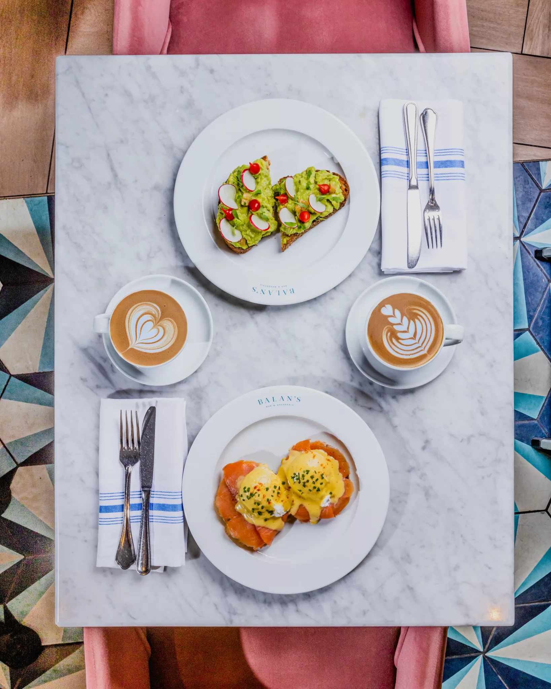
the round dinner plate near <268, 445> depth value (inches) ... 34.1
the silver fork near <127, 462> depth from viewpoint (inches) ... 34.1
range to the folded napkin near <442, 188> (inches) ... 34.4
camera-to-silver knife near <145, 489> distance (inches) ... 33.7
